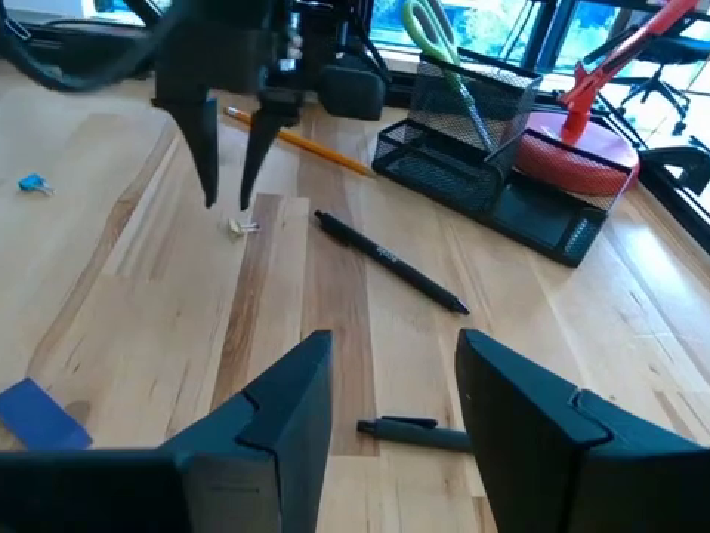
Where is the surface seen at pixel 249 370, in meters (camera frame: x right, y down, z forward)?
(-0.059, 0.058, 0.269)

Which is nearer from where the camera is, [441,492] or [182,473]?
[182,473]

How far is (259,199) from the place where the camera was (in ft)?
1.30

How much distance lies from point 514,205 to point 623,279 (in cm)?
11.1

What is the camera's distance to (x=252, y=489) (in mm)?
45

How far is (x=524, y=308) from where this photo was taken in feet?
1.12

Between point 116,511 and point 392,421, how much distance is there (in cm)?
22.9

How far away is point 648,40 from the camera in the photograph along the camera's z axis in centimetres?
49.8

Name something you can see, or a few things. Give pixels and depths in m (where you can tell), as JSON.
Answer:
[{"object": "dark pen", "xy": [414, 430], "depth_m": 0.249}, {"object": "black mesh organizer", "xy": [481, 148]}, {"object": "orange pencil", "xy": [317, 148], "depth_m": 0.468}, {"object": "tiny metal clip", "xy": [244, 228], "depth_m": 0.365}, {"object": "blue clip", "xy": [34, 184], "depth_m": 0.365}]

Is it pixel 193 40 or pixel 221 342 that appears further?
pixel 221 342

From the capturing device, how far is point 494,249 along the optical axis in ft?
1.28

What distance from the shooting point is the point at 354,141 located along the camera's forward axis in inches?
19.65

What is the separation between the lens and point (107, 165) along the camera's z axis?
15.92 inches

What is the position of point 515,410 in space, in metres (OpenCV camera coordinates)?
(0.026, 0.023, 0.077)

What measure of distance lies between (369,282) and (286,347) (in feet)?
0.27

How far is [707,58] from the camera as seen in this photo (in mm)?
2942

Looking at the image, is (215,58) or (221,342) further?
(221,342)

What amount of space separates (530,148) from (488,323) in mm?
228
